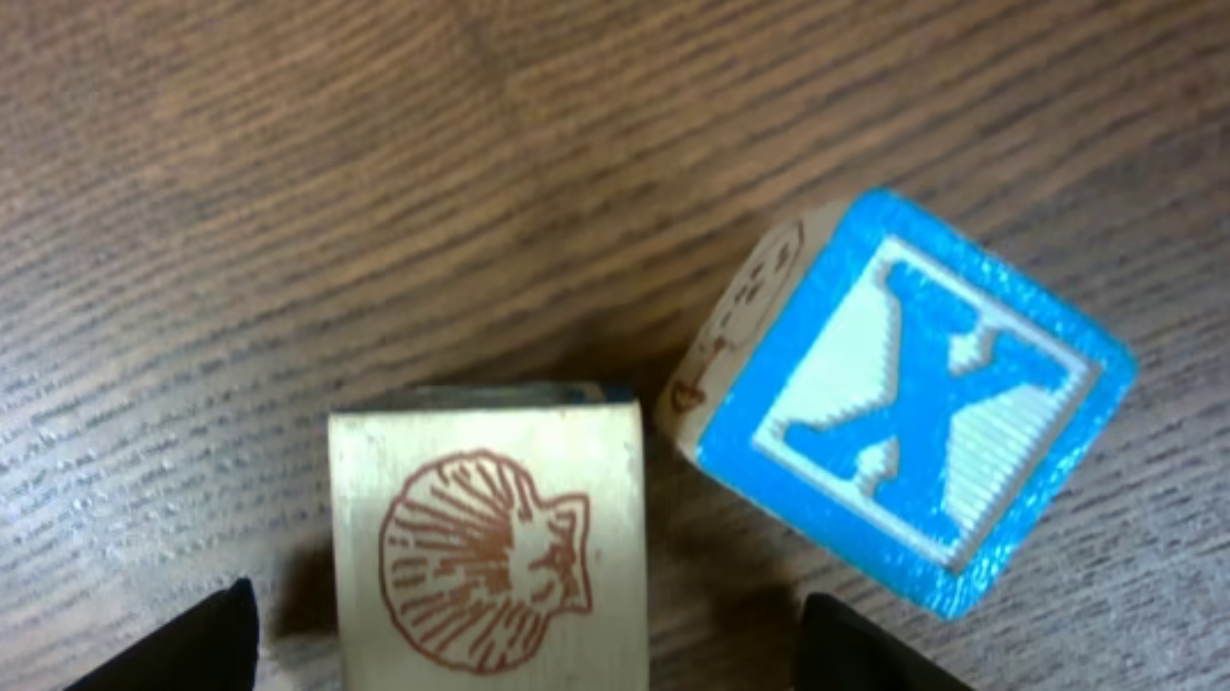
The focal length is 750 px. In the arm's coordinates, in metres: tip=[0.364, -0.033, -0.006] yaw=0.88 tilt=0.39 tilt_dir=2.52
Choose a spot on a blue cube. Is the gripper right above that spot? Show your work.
Blue cube: pixel (896, 391)
Spot straight below the gripper: (523, 629)
Error right in the image ~ 0.034 m
Error up in the image ~ 0.033 m
Image right, in the arm's axes = (cos(yaw), sin(yaw)) = (cos(0.88), sin(0.88)) = (0.637, 0.771)
Image up, in the arm's axes = (-sin(yaw), cos(yaw)) = (-0.771, 0.637)
Move = error right * image right + error up * image up = 0.034 * (0.637, 0.771) + 0.033 * (-0.771, 0.637) = (-0.004, 0.047) m
Target = tip + move = (0.364, -0.033) + (-0.004, 0.047) = (0.360, 0.014) m
Distance to move = sqrt((-0.004)**2 + 0.047**2) = 0.047 m
Lined up (within 0.02 m)? 0.047 >= 0.02, so no
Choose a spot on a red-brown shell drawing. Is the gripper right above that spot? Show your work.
Red-brown shell drawing: pixel (483, 565)
Spot straight below the gripper: (523, 629)
Error right in the image ~ -0.003 m
Error up in the image ~ 0.017 m
Image right, in the arm's axes = (cos(yaw), sin(yaw)) = (cos(0.88), sin(0.88)) = (0.637, 0.771)
Image up, in the arm's axes = (-sin(yaw), cos(yaw)) = (-0.771, 0.637)
Move = error right * image right + error up * image up = -0.003 * (0.637, 0.771) + 0.017 * (-0.771, 0.637) = (-0.015, 0.009) m
Target = tip + move = (0.364, -0.033) + (-0.015, 0.009) = (0.349, -0.024) m
Distance to move = sqrt((-0.015)**2 + 0.009**2) = 0.017 m
Lined up (within 0.02 m)? 0.017 < 0.02, so yes
